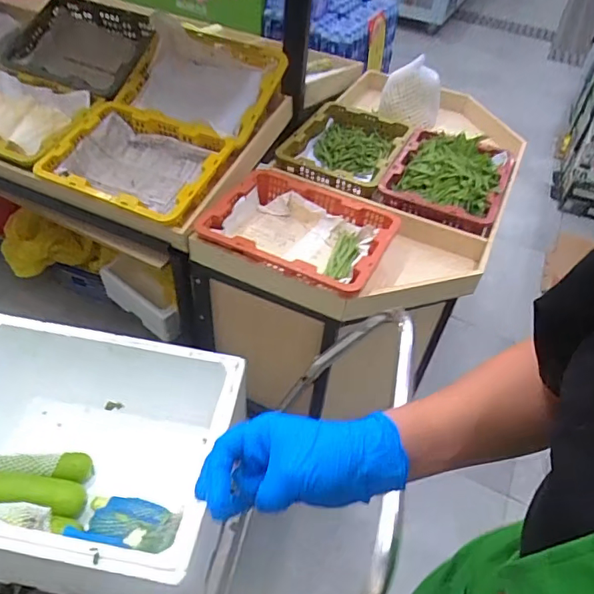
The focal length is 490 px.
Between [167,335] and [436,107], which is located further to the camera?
[436,107]

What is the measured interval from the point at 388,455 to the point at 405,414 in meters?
0.044

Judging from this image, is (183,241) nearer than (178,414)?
Yes

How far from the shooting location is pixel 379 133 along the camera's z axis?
4.932 ft

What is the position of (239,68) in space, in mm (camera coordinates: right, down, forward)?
(-156, -617, 1322)

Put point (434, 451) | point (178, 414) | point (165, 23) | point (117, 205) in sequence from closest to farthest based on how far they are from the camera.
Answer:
point (434, 451)
point (117, 205)
point (178, 414)
point (165, 23)

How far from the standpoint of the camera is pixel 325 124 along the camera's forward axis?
4.926 feet

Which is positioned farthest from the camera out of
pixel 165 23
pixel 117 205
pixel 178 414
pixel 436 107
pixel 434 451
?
pixel 436 107

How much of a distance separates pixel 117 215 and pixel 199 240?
0.217 meters

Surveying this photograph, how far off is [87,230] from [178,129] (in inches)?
13.54

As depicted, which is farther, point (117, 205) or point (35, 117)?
point (35, 117)

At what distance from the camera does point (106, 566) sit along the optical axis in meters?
0.785

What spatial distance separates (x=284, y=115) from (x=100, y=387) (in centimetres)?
86.0

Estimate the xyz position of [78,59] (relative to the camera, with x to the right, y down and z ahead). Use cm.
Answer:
(-68.4, -74.4, 153.2)

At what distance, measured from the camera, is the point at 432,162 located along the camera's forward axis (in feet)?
4.434

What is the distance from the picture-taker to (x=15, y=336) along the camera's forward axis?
112.4 cm

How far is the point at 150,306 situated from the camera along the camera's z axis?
4.948 feet

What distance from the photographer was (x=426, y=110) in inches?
63.61

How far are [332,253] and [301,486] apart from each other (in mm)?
778

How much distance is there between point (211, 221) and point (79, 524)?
70.5 cm

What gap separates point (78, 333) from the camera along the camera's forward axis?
1097 mm

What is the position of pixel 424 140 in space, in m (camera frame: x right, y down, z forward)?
(0.386, -0.473, 1.479)

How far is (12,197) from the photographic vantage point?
1278 mm
